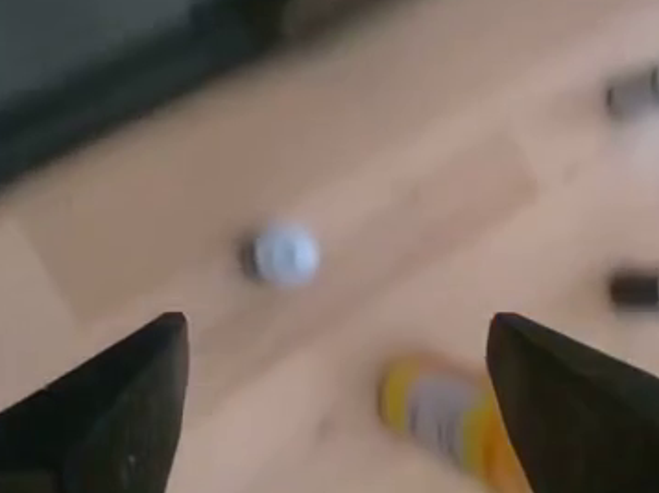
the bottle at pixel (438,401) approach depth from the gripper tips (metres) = 0.069
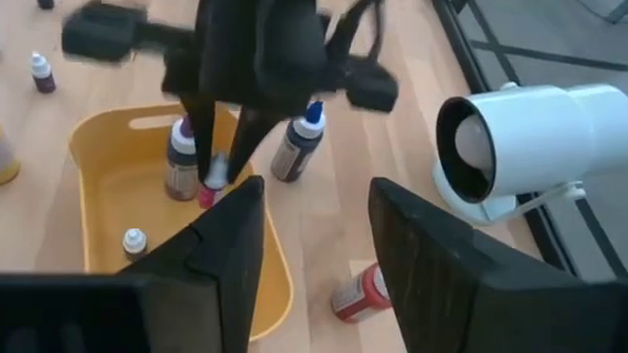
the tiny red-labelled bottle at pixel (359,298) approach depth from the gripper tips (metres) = 0.158
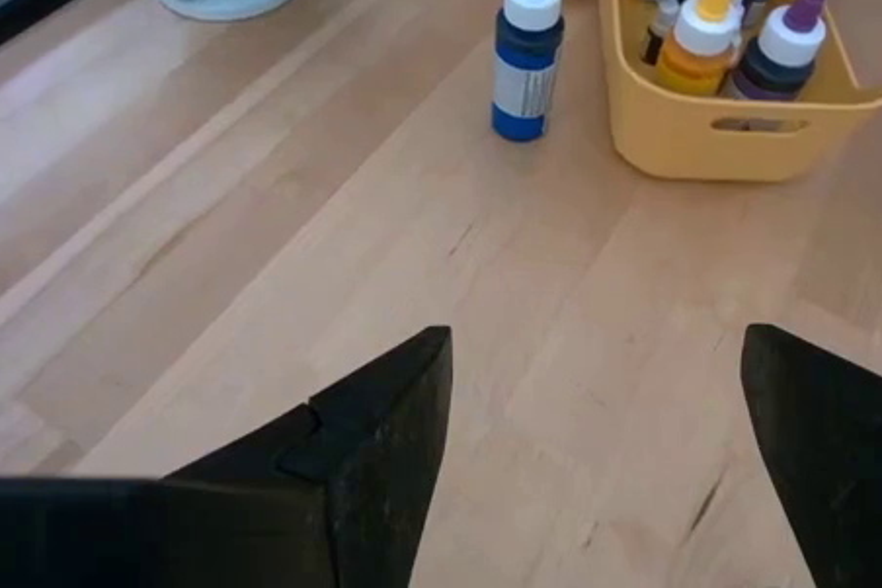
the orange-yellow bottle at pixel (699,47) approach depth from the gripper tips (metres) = 0.231
